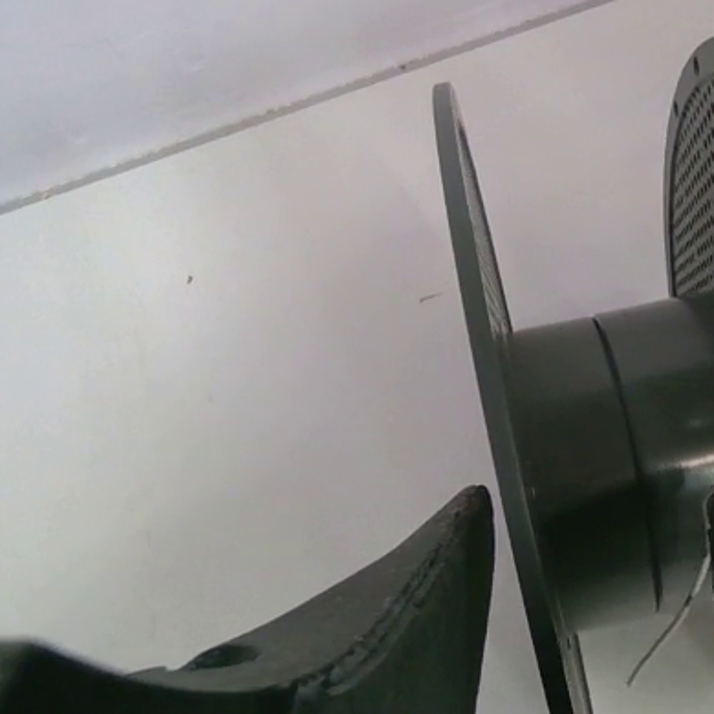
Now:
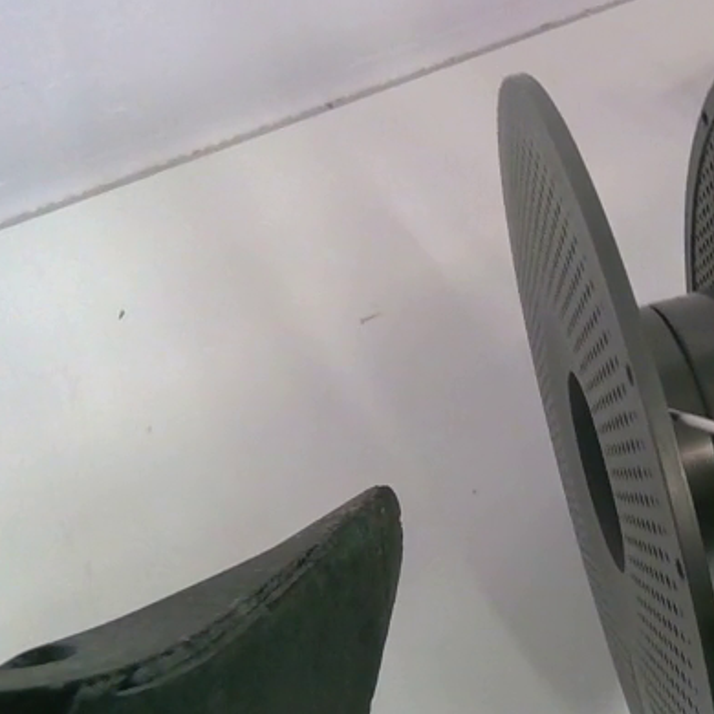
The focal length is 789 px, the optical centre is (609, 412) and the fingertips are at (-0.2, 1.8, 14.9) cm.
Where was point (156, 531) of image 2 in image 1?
[208, 503]
